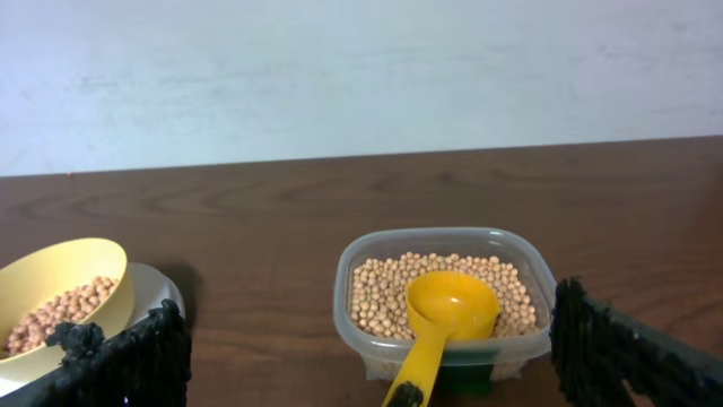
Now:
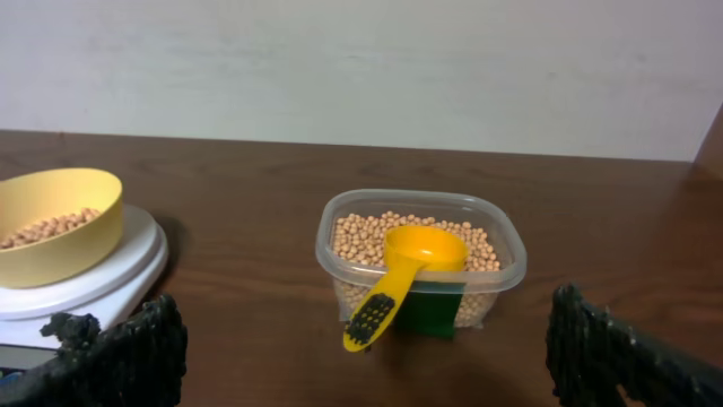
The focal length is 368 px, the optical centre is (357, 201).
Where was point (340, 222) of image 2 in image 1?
[357, 272]
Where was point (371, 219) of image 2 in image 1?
[389, 262]
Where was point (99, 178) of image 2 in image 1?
[103, 247]
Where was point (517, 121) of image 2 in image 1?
[539, 112]
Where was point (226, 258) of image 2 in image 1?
[244, 310]
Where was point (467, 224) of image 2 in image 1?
[494, 258]
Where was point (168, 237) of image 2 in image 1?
[183, 294]
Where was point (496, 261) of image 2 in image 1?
[530, 306]
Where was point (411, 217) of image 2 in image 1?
[433, 256]
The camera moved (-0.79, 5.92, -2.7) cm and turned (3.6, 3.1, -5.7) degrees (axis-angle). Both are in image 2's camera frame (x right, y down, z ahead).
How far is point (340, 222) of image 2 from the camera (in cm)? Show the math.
Match in image 1: (357, 272)
Lens distortion: small
Corrected for the turn = (357, 272) rotated by (-3.6, -3.1, 5.7) degrees = (329, 295)
Shift in y = 295 − 222 = 73 px
Pixels from centre = 295 − 201 = 94 px
Depth = (focal length × move down − pixels from centre × move ahead) ÷ shift = (368 × 5.92 − 94 × (-2.7)) ÷ 73 = (2178.56 − (-253.8)) ÷ 73 = 2432.36 ÷ 73 = 33.3 cm
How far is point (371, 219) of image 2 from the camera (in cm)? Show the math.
Match in image 1: (389, 262)
Lens distortion: small
Corrected for the turn = (389, 262) rotated by (-3.6, -3.1, 5.7) degrees = (362, 288)
Shift in y = 288 − 219 = 69 px
Pixels from centre = 288 − 201 = 87 px
Depth = (focal length × move down − pixels from centre × move ahead) ÷ shift = (368 × 5.92 − 87 × (-2.7)) ÷ 69 = (2178.56 − (-234.9)) ÷ 69 = 2413.46 ÷ 69 = 35.0 cm
